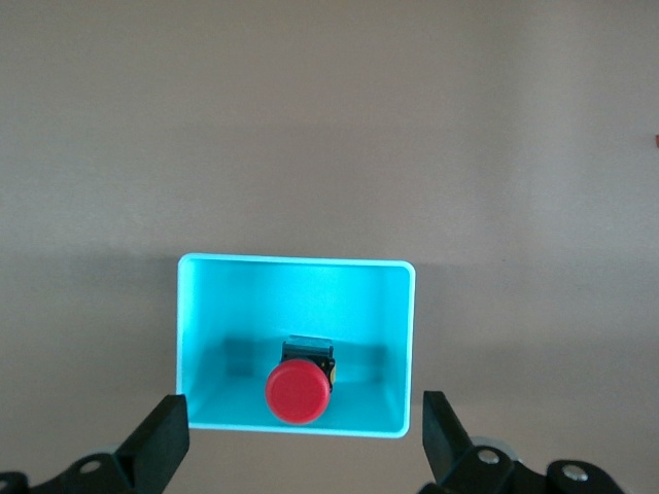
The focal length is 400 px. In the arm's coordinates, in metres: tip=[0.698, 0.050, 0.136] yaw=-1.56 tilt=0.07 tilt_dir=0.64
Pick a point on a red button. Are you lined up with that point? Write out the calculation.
Red button: pixel (300, 390)
Going straight down, the gripper lands at: (327, 324)
Error right in the picture ≈ -0.012 m
Error up in the picture ≈ -0.021 m
Picture right, in the arm's axes = (cos(yaw), sin(yaw)) = (cos(-1.56), sin(-1.56)) = (0.011, -1.000)
Picture up, in the arm's axes = (-sin(yaw), cos(yaw)) = (1.000, 0.011)
Move = error right × picture right + error up × picture up = -0.012 × (0.011, -1.000) + (-0.021) × (1.000, 0.011) = (-0.021, 0.012) m
Target = tip + move = (0.698, 0.050) + (-0.021, 0.012) = (0.677, 0.062) m
Length of the move = √((-0.021)² + 0.012²) = 0.024 m
Lined up (within 0.02 m)? 0.024 ≥ 0.02, so no
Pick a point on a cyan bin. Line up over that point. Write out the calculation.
Cyan bin: pixel (193, 340)
Going straight down, the gripper lands at: (327, 324)
Error right in the picture ≈ -0.083 m
Error up in the picture ≈ 0.004 m
Picture right, in the arm's axes = (cos(yaw), sin(yaw)) = (cos(-1.56), sin(-1.56)) = (0.011, -1.000)
Picture up, in the arm's axes = (-sin(yaw), cos(yaw)) = (1.000, 0.011)
Move = error right × picture right + error up × picture up = -0.083 × (0.011, -1.000) + 0.004 × (1.000, 0.011) = (0.003, 0.083) m
Target = tip + move = (0.698, 0.050) + (0.003, 0.083) = (0.701, 0.133) m
Length of the move = √(0.003² + 0.083²) = 0.083 m
Lined up before moving (within 0.02 m)? 0.083 ≥ 0.02, so no
